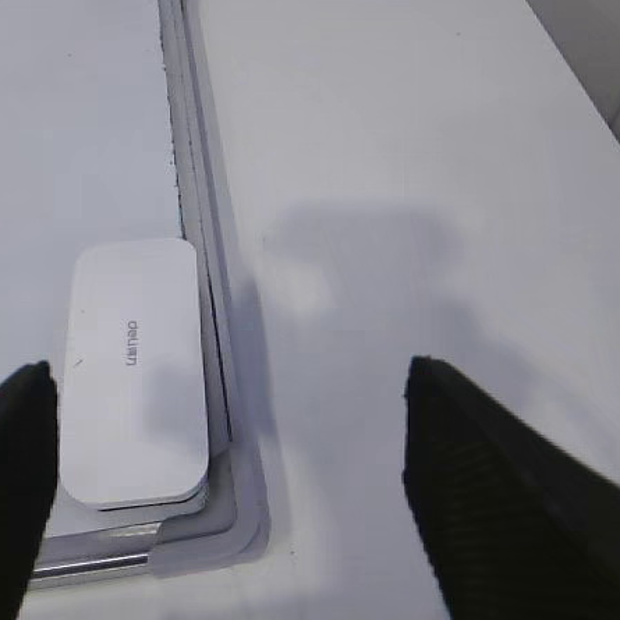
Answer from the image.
Operator: Can you see if the white eraser is left of the fingertips? Reply YES or NO.
Robot: YES
Operator: Where along the depth axis is the white eraser, counting from the camera, in millimetres?
Robot: 297 mm
